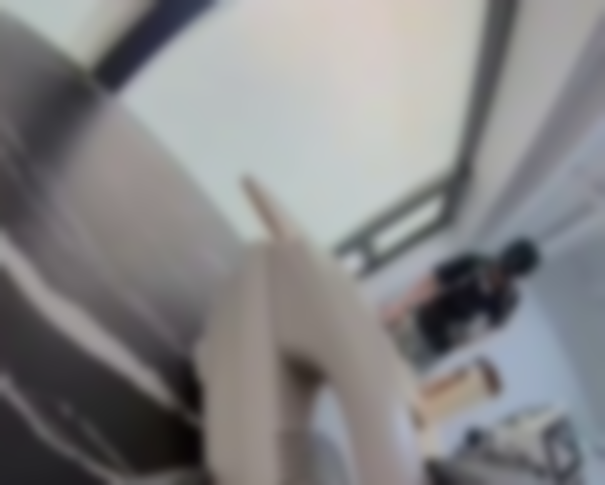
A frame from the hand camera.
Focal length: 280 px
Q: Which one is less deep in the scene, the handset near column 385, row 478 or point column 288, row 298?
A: the handset near column 385, row 478
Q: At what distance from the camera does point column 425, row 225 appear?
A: approximately 252.1 cm
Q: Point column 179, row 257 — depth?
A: approximately 19.4 cm
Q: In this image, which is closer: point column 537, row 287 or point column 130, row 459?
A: point column 130, row 459
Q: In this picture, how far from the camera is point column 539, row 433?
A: approximately 13.4 cm
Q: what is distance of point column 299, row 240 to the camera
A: approximately 10.2 cm
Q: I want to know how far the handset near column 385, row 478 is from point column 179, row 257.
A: approximately 18.5 cm
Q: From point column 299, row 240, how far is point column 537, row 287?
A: approximately 403.2 cm
